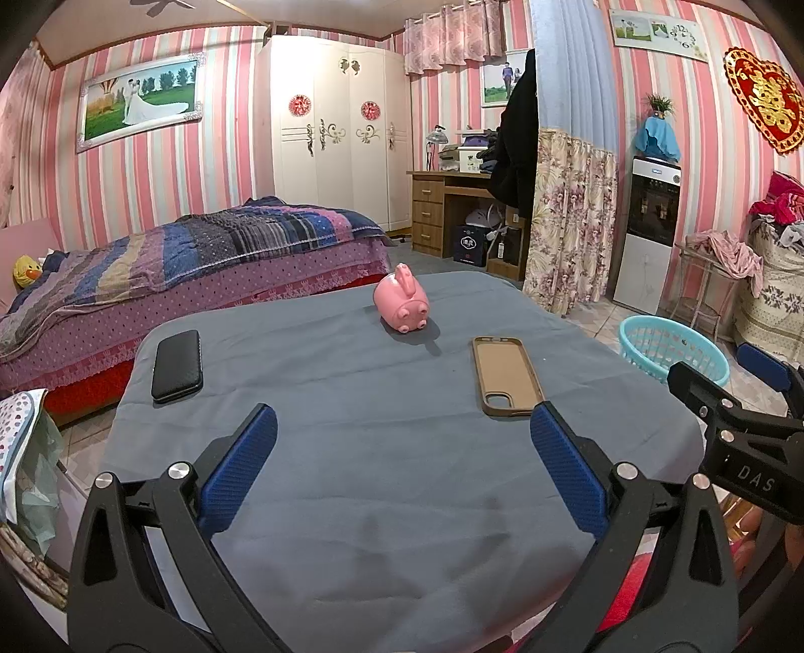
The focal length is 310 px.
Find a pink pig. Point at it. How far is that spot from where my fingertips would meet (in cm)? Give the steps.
Where the fingertips would meet: at (401, 401), depth ≈ 13.1 cm
Pink pig: at (401, 300), depth ≈ 44.6 cm
Ahead = object depth − fingertip depth = 44.6 − 13.1 = 31.5 cm
Right of the fingertips ≈ -0.1 cm
Down from the fingertips ≈ -6.3 cm
Straight-line distance = √(ahead² + right² + down²) = √(31.5² + (-0.1)² + (-6.3)²) = 32.1 cm
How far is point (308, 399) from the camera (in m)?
0.336
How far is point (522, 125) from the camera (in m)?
1.478
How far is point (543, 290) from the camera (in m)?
1.312
